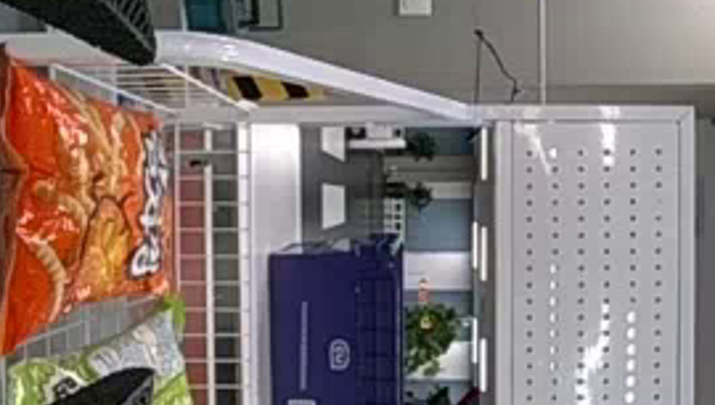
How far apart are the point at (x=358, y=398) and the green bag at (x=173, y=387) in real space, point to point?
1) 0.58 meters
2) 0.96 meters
2

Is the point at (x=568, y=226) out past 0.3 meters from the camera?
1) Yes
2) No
1

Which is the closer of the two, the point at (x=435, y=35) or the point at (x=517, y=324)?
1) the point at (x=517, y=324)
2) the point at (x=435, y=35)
1

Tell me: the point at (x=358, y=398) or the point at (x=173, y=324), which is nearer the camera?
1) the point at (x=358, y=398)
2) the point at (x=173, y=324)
2

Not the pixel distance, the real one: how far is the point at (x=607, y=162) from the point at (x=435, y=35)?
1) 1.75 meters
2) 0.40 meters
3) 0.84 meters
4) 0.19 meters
1

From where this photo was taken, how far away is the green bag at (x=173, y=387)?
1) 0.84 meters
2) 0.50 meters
2

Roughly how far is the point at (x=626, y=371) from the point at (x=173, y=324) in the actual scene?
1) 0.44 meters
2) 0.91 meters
1

